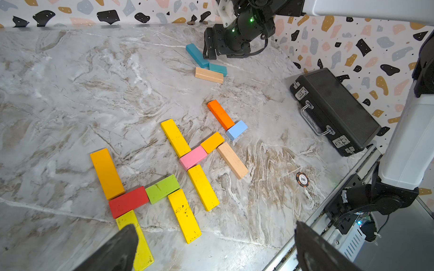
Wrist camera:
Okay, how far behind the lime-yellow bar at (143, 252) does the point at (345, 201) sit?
That's about 17.3 centimeters.
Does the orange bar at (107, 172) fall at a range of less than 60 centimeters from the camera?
yes
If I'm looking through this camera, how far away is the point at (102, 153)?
About 30.4 centimeters.
